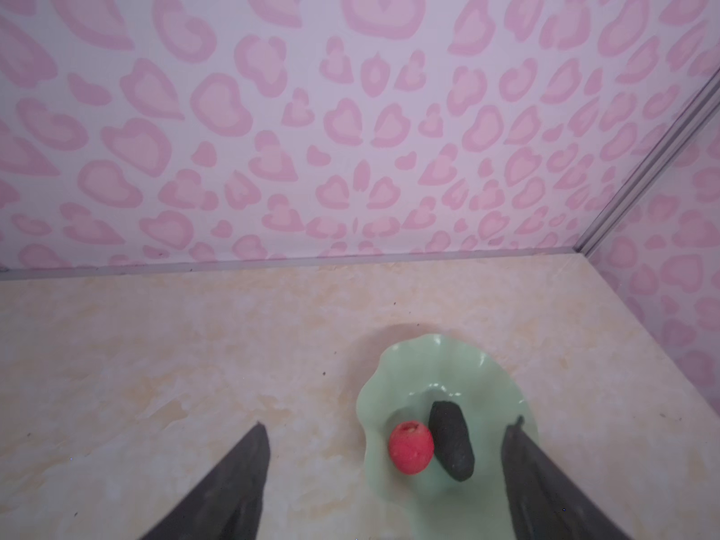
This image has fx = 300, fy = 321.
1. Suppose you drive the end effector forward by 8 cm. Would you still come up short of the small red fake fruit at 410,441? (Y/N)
Y
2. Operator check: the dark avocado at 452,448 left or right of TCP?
right
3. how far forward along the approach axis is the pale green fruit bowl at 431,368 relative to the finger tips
about 26.9 cm
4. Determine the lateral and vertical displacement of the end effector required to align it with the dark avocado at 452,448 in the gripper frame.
right by 8.5 cm, down by 25.5 cm
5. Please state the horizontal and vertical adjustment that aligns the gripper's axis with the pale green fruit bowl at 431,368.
right by 7.3 cm, down by 22.9 cm
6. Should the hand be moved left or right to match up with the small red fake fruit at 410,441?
right
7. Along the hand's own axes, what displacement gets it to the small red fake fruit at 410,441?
right by 3.4 cm, down by 23.8 cm, forward by 16.8 cm
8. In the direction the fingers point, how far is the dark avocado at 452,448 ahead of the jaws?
about 17.1 cm
